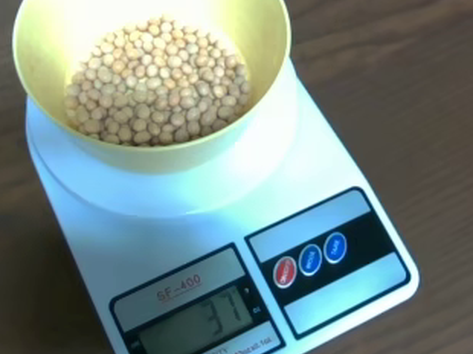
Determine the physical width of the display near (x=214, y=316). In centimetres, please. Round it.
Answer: ~2 cm
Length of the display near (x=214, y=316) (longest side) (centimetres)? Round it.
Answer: ~5 cm
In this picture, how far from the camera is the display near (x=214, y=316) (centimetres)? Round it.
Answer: ~23 cm
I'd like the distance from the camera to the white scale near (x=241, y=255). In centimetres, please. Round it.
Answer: ~24 cm
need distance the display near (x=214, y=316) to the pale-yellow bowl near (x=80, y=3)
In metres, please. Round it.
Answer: ~0.16 m
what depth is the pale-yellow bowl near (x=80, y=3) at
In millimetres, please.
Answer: ~237 mm
